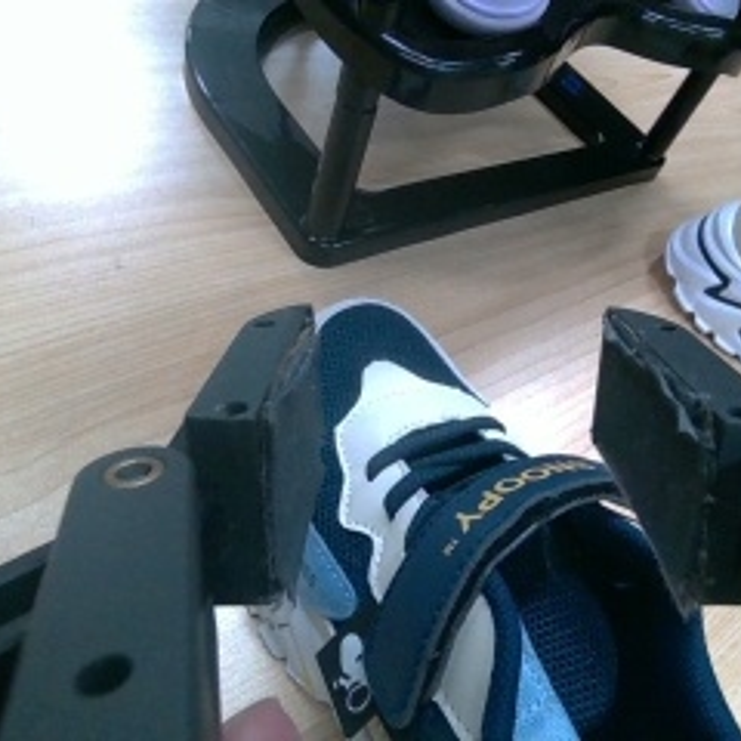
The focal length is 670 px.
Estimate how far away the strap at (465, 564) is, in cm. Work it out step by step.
True size: about 6.6 cm
Edge pixels: (369, 670), (563, 459)
Size in the image = sqrt((563 - 369)^2 + (670 - 459)^2) = 287 px
Distance = focal length * true size / size in the image = 670 * 6.6 / 287 = 15.4 cm
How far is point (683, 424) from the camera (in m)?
0.081
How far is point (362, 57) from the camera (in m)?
0.225
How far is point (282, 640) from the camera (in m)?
0.192
